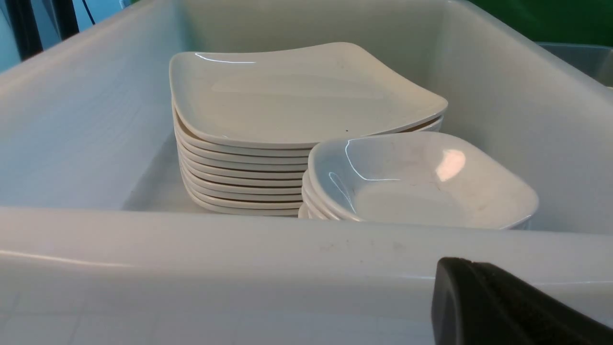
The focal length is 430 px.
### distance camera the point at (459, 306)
About 9.6 cm from the camera.

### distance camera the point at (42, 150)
About 29.9 cm from the camera.

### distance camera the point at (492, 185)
About 27.1 cm from the camera.

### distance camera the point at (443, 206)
About 28.5 cm from the camera.

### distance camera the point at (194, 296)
About 13.7 cm from the camera.

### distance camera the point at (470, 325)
About 9.0 cm from the camera.

